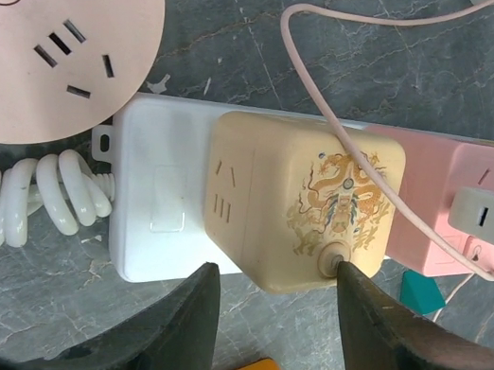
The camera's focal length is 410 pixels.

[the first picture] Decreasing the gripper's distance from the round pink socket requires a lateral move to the left.
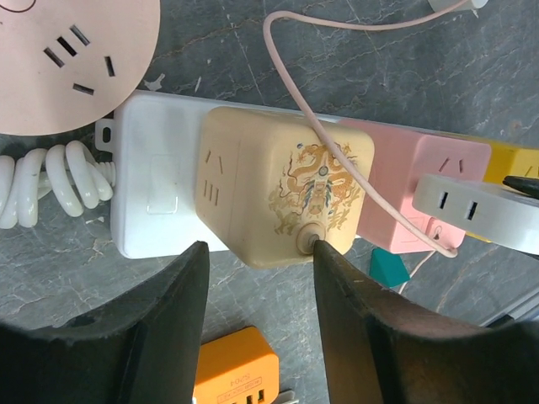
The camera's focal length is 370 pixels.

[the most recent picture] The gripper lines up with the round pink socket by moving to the left.
